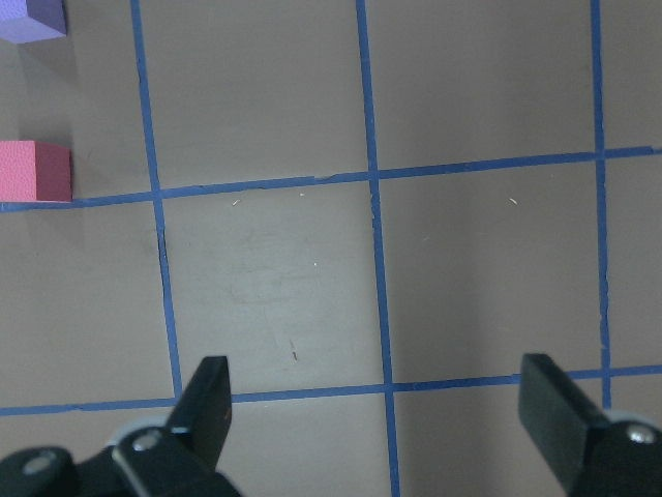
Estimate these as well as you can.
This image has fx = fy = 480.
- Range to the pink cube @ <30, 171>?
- 18.5 inches
